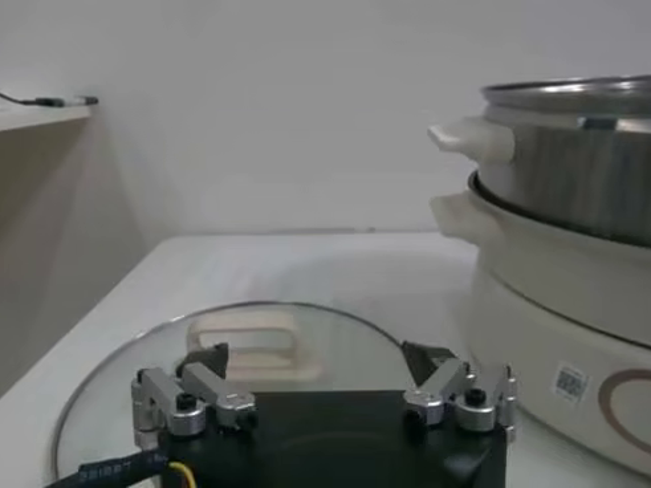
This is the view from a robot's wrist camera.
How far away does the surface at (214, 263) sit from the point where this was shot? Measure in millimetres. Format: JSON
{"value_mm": 603}
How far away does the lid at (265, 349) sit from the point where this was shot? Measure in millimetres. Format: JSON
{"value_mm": 331}
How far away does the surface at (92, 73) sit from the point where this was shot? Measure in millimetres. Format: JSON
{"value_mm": 624}
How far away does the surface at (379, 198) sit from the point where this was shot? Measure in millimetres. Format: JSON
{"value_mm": 684}
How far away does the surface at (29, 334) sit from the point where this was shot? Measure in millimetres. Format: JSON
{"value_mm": 770}
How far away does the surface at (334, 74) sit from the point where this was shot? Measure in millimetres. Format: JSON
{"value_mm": 623}
